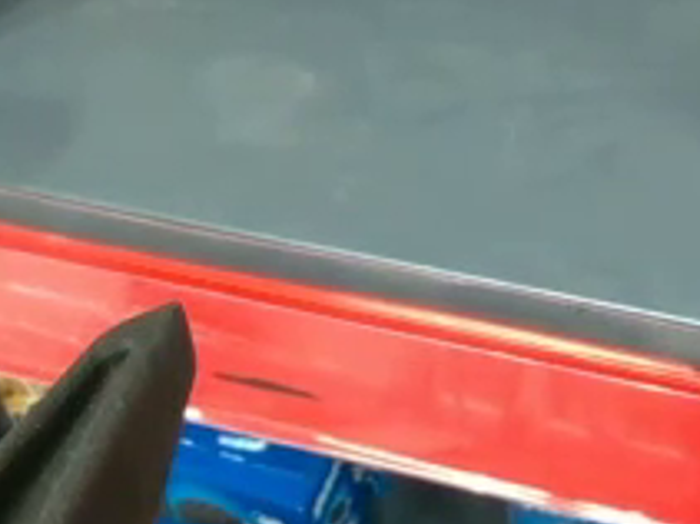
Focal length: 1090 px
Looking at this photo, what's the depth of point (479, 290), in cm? 23.9 centimetres.
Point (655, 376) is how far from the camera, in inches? 8.7 inches.
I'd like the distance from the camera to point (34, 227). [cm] 29.1 centimetres.
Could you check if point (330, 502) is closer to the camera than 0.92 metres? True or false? True.
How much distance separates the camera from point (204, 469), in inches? 23.3 inches.
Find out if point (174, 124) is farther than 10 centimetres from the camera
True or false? True.
